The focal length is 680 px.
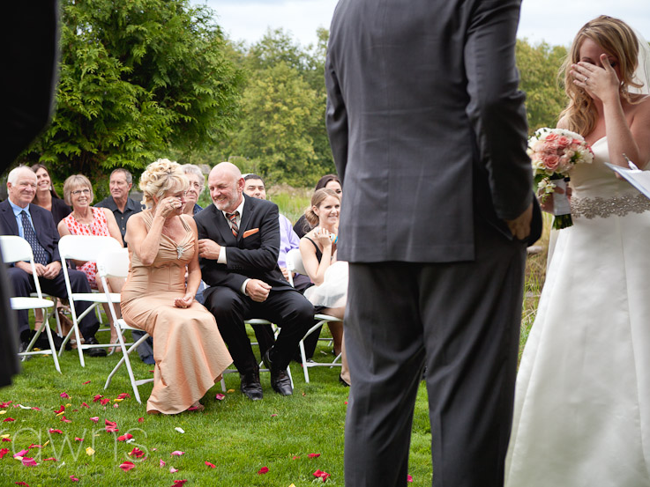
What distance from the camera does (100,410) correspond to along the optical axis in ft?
16.4

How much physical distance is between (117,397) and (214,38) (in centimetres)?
1245

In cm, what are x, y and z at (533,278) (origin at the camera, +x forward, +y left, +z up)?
(842, -258, -44)

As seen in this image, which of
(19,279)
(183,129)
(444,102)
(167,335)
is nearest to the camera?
(444,102)

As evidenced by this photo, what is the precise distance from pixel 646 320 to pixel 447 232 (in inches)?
63.1

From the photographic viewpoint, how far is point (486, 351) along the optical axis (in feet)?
6.71

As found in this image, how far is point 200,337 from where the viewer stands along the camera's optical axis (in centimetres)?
529

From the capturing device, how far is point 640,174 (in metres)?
2.83

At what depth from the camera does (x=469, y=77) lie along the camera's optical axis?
1.95 metres

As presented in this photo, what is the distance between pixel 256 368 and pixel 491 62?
428 cm

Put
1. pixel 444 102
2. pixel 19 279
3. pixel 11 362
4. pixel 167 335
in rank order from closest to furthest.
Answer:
pixel 11 362, pixel 444 102, pixel 167 335, pixel 19 279

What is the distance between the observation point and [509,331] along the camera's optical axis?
81.2 inches

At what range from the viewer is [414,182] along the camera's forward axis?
2.08 metres

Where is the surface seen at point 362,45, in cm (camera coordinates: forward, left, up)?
(215, -12, 63)

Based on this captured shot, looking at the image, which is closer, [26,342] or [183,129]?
[26,342]

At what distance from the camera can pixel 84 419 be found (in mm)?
4766

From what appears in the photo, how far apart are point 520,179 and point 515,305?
0.39m

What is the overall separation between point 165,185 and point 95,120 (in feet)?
27.7

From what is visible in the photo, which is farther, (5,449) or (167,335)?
(167,335)

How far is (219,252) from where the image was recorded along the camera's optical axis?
587 cm

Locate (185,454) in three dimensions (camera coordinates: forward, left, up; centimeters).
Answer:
(406, 84, -128)

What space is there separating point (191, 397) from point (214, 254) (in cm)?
132
